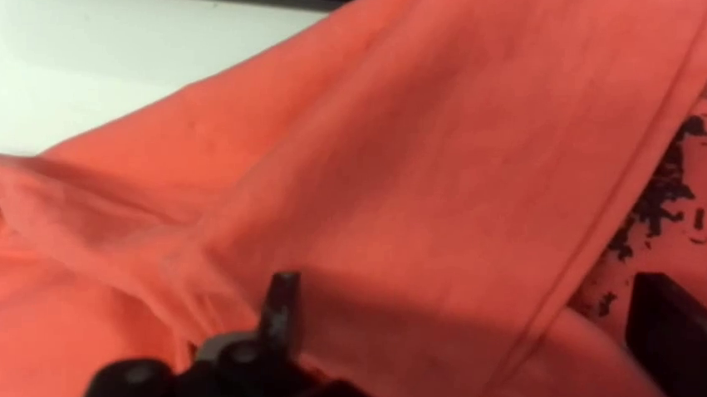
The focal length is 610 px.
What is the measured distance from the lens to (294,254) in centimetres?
16.5

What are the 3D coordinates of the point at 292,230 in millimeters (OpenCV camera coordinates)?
(-17, 9, 165)

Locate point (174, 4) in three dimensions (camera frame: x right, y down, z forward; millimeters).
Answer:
(-73, -79, 248)

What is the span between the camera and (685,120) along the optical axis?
0.562 ft

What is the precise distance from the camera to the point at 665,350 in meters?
0.142

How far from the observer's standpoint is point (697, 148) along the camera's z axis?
17.1 centimetres

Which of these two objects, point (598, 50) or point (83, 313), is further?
point (83, 313)

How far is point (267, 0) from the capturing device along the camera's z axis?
237mm

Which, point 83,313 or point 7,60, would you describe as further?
point 7,60

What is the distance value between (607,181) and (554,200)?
15 mm

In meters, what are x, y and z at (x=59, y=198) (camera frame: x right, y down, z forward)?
(-0.097, 0.000, 0.199)

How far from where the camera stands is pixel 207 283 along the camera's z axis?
0.163 meters

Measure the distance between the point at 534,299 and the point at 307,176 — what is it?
0.068 meters

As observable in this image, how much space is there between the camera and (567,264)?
163 mm

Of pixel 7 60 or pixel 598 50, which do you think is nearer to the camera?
pixel 598 50

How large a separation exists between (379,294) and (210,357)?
0.059 metres

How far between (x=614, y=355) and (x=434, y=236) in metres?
0.055

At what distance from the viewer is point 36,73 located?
25.8 centimetres

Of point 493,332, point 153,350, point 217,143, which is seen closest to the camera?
point 493,332

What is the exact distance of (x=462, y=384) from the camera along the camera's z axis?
157 millimetres

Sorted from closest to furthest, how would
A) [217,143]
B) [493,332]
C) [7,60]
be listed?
[493,332]
[217,143]
[7,60]

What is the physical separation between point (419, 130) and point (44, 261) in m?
0.138

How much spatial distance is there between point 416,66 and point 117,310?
0.393 ft
